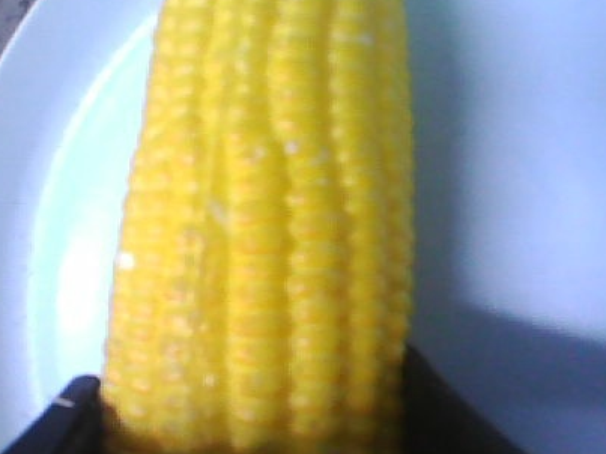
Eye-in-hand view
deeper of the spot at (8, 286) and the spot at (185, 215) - the spot at (8, 286)
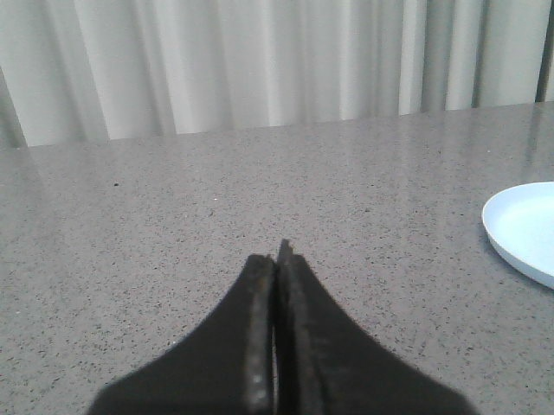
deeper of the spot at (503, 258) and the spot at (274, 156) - the spot at (274, 156)
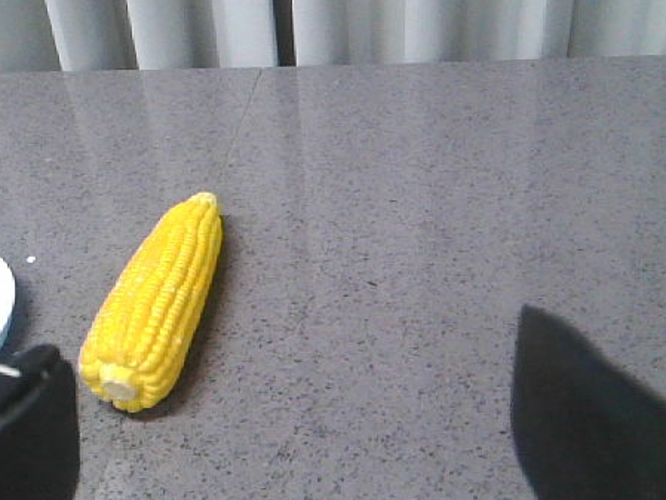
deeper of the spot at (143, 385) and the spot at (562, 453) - the spot at (143, 385)
